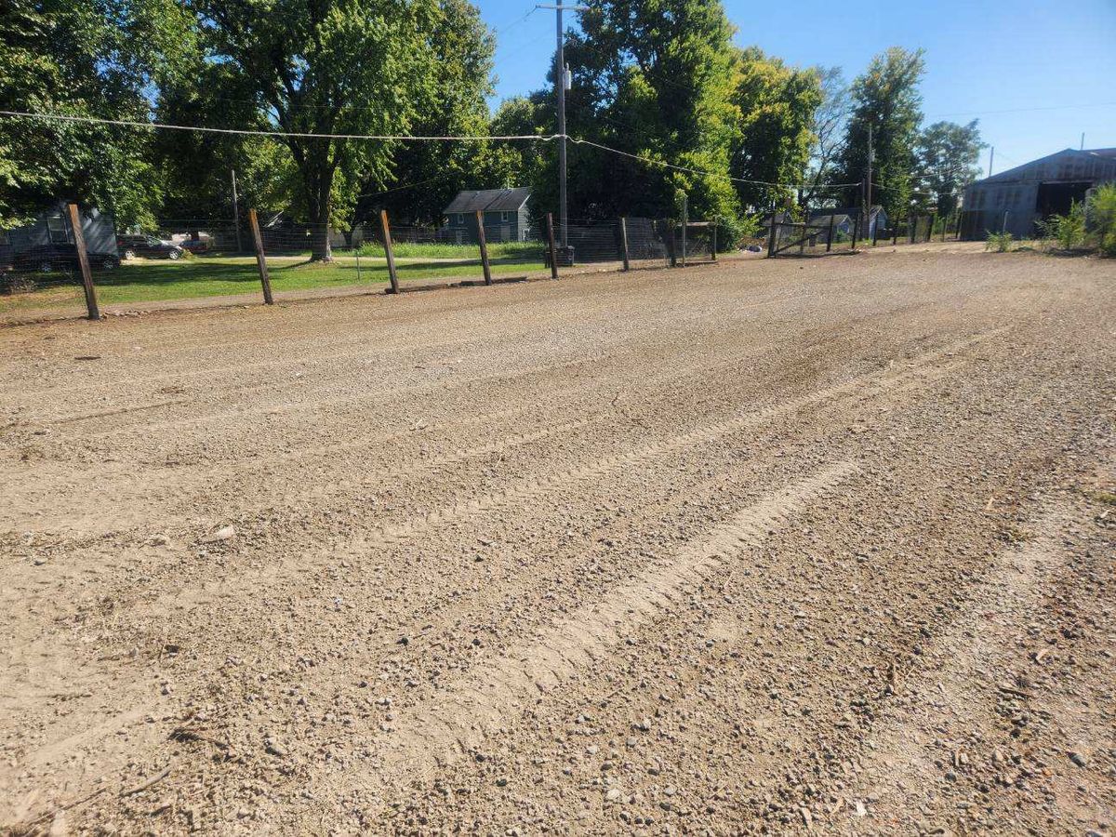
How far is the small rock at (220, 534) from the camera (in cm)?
314.5
